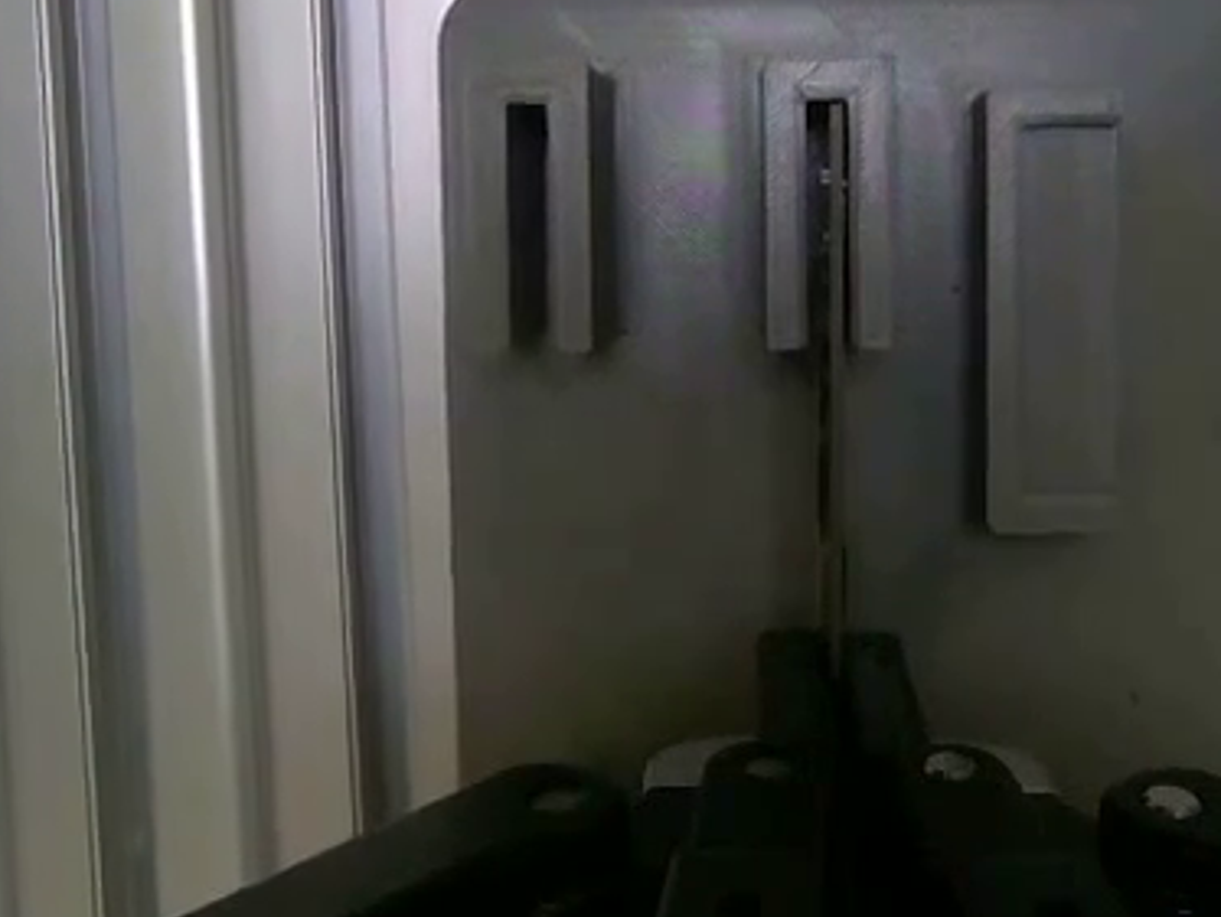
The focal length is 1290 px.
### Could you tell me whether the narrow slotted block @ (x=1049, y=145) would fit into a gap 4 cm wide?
Yes.

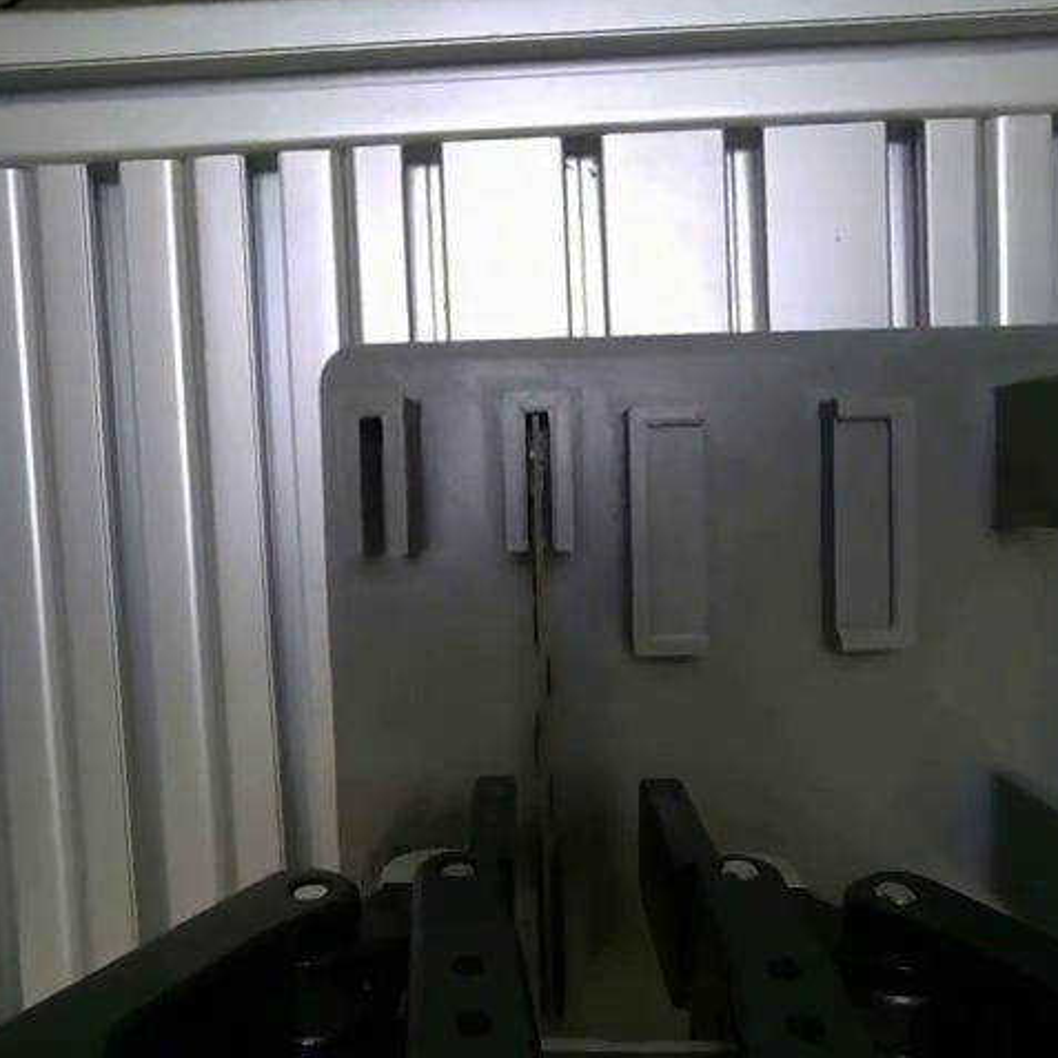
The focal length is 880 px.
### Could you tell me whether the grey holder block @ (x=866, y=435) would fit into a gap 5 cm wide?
Yes.

